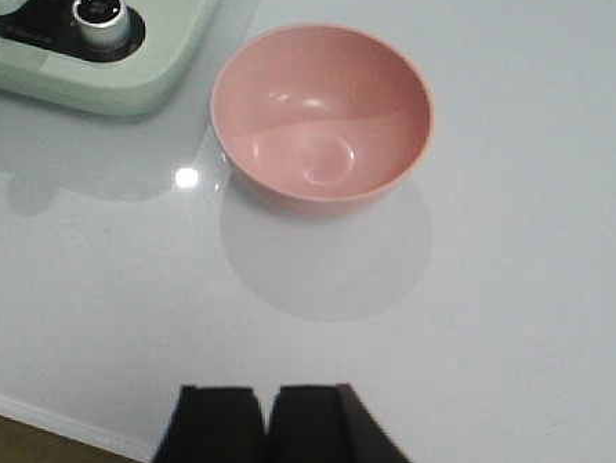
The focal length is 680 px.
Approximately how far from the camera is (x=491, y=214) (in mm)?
456

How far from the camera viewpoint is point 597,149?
48.9cm

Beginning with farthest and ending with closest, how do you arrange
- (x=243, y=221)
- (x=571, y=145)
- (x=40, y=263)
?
(x=571, y=145), (x=243, y=221), (x=40, y=263)

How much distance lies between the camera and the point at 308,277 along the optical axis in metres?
0.422

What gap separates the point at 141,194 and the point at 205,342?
0.361 feet

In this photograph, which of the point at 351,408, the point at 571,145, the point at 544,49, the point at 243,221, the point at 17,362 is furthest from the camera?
the point at 544,49

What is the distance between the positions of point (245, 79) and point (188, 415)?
0.353 m

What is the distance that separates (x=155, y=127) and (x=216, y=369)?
0.577 feet

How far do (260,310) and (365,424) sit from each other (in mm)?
313

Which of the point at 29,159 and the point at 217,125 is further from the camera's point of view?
the point at 29,159

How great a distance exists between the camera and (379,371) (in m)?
0.398

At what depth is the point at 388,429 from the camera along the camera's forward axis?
0.383 meters

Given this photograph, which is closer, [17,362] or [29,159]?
[17,362]

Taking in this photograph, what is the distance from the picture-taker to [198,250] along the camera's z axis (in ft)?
1.387

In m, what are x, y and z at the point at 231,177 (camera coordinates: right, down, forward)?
(-0.051, -0.036, 0.452)

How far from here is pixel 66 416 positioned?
366 mm

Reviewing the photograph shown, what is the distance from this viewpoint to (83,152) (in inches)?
17.58

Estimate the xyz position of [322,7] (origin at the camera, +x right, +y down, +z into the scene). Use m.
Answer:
(0.010, -0.170, 0.529)

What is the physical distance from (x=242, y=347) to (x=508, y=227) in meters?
0.190

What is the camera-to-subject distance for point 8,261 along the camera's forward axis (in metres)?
0.404

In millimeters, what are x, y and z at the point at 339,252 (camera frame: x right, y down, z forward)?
(20, 13, 432)

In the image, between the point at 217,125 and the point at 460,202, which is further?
the point at 460,202
